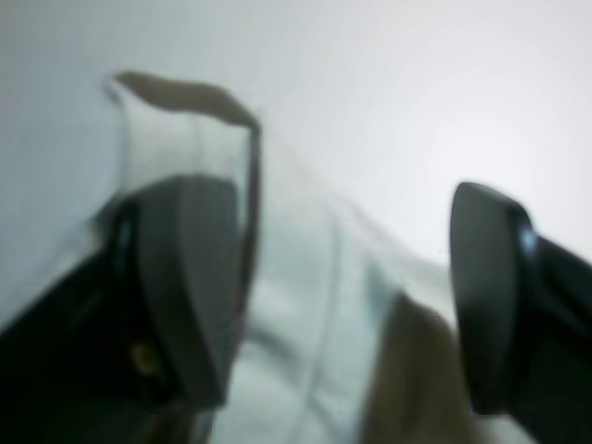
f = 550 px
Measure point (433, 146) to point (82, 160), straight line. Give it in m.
0.128 meters.
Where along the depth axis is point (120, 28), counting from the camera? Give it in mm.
227 millimeters.
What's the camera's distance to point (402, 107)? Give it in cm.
21.0 centimeters.
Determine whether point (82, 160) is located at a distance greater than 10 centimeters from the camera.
Yes.
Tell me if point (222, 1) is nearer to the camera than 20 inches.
Yes.
